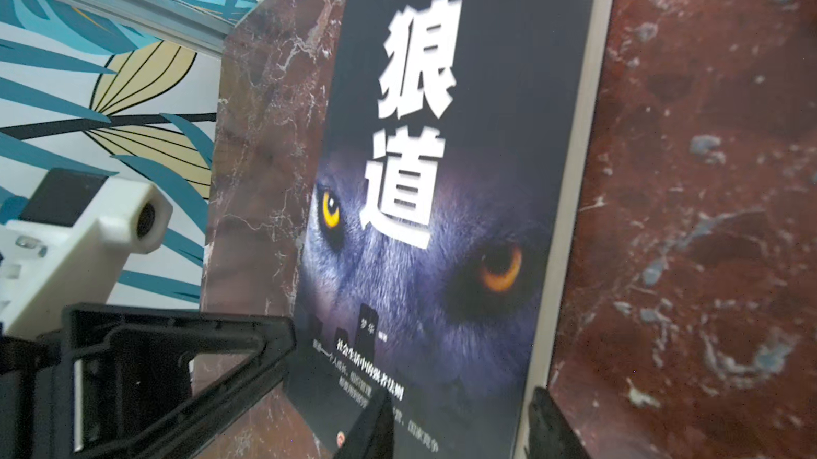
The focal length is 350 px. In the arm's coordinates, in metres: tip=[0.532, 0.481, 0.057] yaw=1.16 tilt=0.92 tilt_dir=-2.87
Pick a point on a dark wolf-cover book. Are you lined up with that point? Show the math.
Dark wolf-cover book: pixel (436, 247)
Spot straight below the gripper: (496, 390)
Offset right in the image ≈ -0.024 m
Offset up in the image ≈ 0.042 m
Image right, in the arm's axes = (cos(yaw), sin(yaw)) = (cos(1.16), sin(1.16)) = (0.399, 0.917)
Image up, in the arm's axes = (-sin(yaw), cos(yaw)) = (-0.917, 0.399)
Move = offset right · image right + offset up · image up = -0.024 · (0.399, 0.917) + 0.042 · (-0.917, 0.399) = (-0.048, -0.005) m
New position = tip + move = (0.532, 0.481) + (-0.048, -0.005) = (0.484, 0.476) m
Distance to move = √((-0.048)² + (-0.005)²) = 0.048 m
Lined up (within 0.02 m)? 0.048 ≥ 0.02, so no
